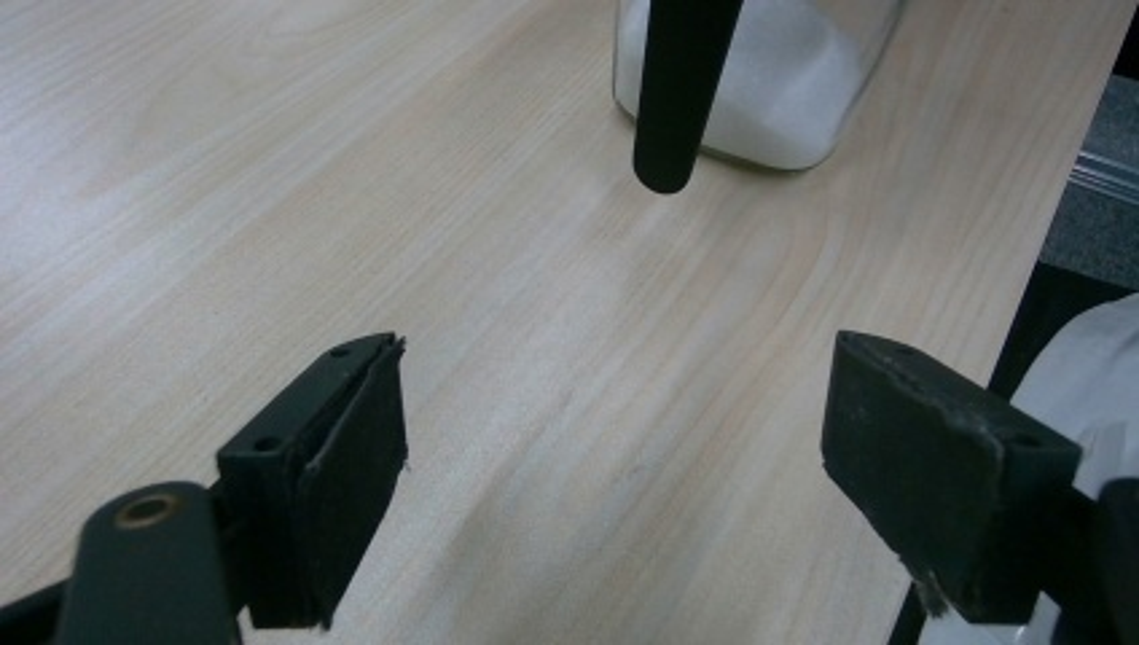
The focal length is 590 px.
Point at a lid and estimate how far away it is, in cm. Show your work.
Location: (680, 81)
Edges: (642, 80), (712, 100)
Size in the image = √((712 − 642)² + (100 − 80)²) = 73 px
Physical size ≈ 1.6 cm
Distance from the camera = focal length × physical size ÷ size in the image = 590 × 1.6 ÷ 73 = 12.9 cm
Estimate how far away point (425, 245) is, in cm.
16.7
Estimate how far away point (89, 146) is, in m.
0.19
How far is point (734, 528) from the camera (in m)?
0.13
